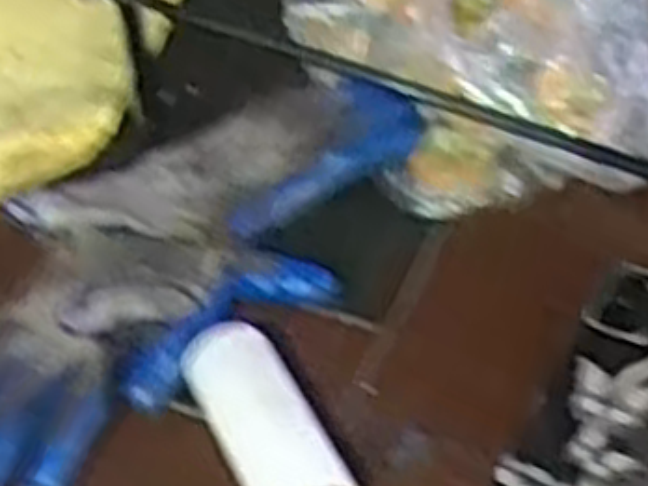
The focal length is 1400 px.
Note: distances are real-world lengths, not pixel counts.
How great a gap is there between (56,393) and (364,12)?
29.4 cm

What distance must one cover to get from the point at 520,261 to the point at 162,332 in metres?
0.187

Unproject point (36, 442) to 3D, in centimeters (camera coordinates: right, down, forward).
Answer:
(-13.1, 9.0, 64.0)

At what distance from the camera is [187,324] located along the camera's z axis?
656 millimetres

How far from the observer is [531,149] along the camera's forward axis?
0.735 meters

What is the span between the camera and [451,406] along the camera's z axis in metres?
0.659

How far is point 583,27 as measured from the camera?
2.431ft

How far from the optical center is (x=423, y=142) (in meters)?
0.753

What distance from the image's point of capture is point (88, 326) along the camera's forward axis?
0.668 meters

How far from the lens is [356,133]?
75.8 centimetres

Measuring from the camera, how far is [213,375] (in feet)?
2.088

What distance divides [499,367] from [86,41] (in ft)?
1.200

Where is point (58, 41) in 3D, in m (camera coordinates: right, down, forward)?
(-0.169, -0.128, 0.884)

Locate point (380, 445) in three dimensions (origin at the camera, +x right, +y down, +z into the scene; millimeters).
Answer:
(26, 92, 637)

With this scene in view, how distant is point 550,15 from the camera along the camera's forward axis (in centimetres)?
77.4

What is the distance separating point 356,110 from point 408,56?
4.2cm

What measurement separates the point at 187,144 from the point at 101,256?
0.356ft

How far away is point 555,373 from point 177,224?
216 mm
